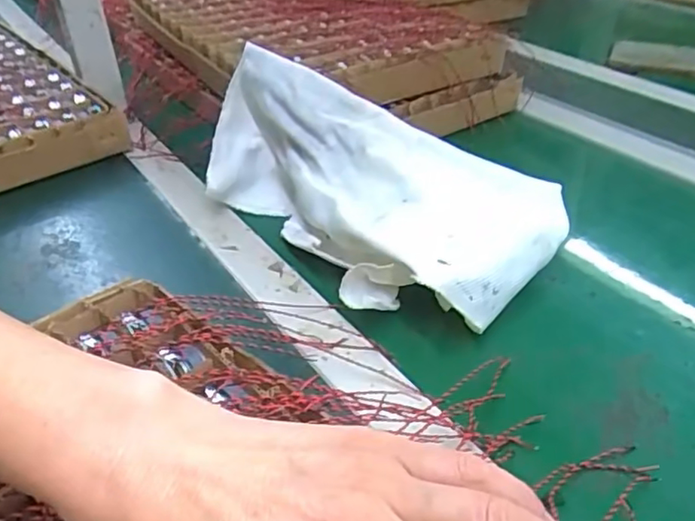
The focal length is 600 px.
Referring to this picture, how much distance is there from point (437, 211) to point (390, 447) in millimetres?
252

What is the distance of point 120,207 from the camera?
1.810 feet

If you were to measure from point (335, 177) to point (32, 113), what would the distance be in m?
0.359

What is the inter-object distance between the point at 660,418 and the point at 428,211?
0.638 feet

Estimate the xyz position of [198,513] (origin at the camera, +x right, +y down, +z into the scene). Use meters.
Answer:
(-0.046, 0.078, 0.186)

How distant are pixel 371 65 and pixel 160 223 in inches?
9.72

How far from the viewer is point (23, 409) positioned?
0.202 m

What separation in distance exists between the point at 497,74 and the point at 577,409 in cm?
40.2

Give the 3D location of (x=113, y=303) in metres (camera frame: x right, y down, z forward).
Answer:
(-0.145, 0.027, 0.374)

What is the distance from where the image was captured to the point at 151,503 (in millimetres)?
190

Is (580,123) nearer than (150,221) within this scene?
No

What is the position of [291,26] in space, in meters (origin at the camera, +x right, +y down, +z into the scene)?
(-0.065, -0.267, 0.691)

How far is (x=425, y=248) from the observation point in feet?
1.286

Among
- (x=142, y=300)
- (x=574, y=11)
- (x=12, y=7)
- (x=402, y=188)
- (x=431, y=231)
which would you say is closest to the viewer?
(x=142, y=300)

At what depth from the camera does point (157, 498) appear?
19.0 cm

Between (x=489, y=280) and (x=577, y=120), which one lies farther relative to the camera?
(x=577, y=120)

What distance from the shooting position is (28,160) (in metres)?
0.561

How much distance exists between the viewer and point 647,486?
305 millimetres

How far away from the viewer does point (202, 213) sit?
1.725 feet

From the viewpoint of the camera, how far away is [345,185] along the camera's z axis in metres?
0.477

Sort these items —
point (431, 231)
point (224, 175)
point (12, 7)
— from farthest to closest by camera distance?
point (12, 7), point (224, 175), point (431, 231)

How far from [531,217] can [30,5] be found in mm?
1192

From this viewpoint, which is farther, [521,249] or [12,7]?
[12,7]
